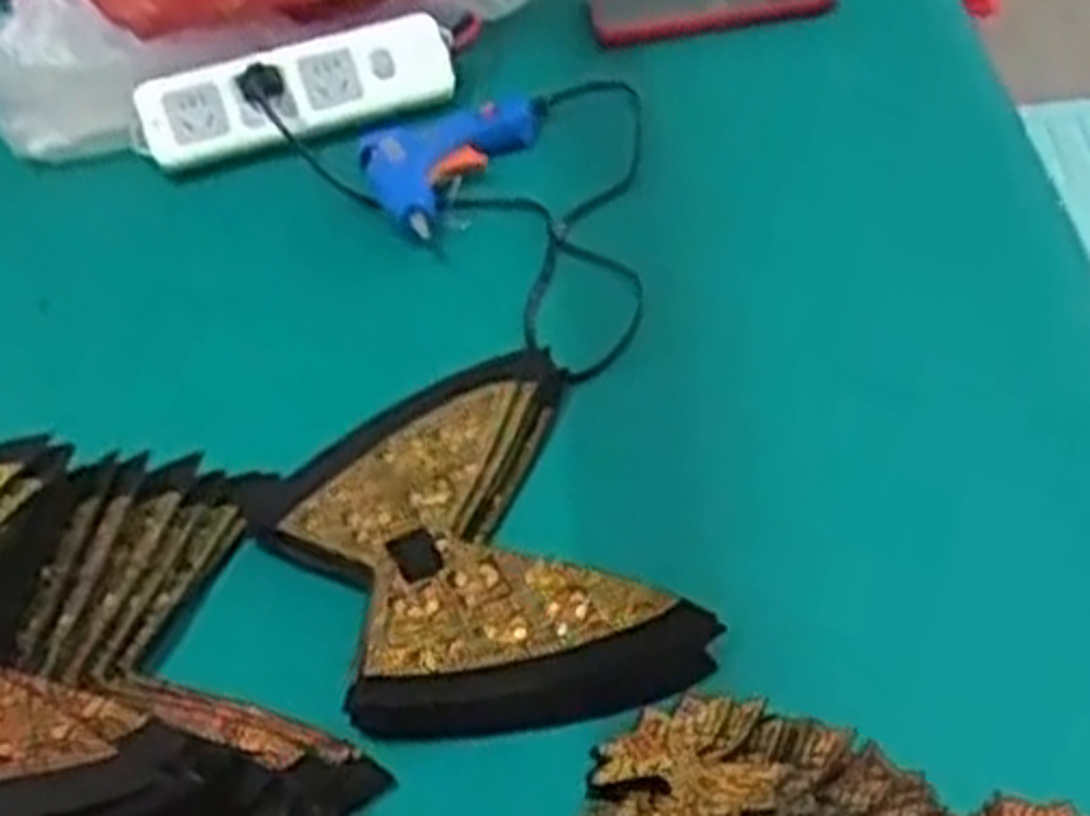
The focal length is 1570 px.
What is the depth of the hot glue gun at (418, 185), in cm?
94.8
